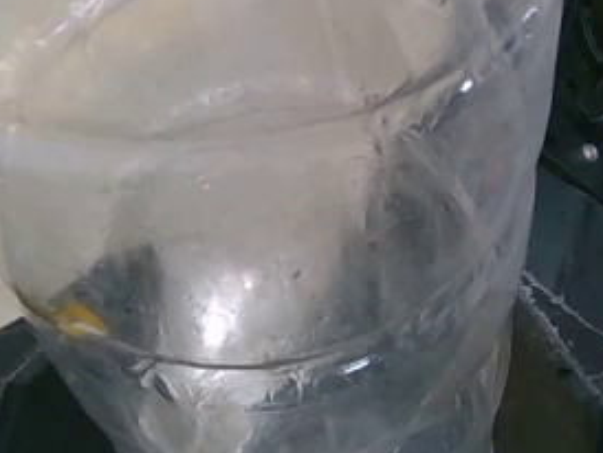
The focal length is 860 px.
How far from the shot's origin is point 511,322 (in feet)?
0.382

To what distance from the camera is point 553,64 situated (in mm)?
441

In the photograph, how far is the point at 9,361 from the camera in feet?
0.323

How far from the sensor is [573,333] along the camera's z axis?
0.104m

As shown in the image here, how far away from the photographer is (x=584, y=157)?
1.405ft
